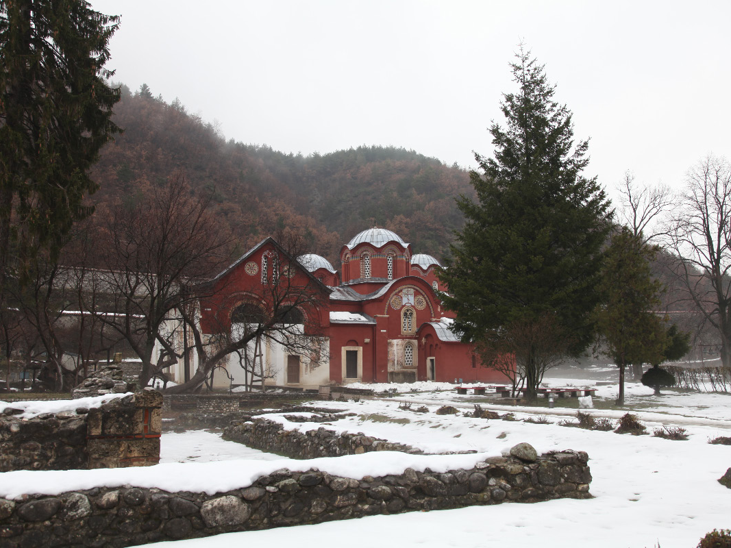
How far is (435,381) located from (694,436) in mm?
25473

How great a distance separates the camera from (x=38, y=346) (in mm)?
28705

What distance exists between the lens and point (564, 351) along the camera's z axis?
19589 mm

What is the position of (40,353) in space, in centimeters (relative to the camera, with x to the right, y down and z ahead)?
(-1597, 389, 2669)

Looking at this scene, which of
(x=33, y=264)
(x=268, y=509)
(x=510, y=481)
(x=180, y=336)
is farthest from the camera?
(x=180, y=336)

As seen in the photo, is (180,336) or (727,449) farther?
(180,336)

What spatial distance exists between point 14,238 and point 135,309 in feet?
41.6

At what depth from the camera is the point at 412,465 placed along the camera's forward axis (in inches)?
208

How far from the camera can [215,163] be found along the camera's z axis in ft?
247

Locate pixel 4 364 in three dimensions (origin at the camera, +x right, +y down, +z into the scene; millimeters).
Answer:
(-16498, 4115, 24779)

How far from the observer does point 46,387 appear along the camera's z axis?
74.8 ft

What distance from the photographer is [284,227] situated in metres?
57.6

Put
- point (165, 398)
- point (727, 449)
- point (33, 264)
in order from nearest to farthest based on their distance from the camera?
point (727, 449)
point (33, 264)
point (165, 398)

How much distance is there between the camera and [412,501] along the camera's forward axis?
5.10 meters

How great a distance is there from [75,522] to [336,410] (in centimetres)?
1135

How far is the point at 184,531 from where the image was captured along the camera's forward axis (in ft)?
13.8

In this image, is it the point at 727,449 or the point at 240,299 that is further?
the point at 240,299

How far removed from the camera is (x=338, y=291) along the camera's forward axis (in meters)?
37.4

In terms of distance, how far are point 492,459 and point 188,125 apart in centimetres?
8079

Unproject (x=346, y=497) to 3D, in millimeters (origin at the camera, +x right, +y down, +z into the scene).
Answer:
(-171, 1990, 4869)

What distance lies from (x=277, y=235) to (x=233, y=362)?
25.7ft

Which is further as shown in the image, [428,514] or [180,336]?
[180,336]

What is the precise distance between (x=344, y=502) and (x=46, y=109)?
13212mm
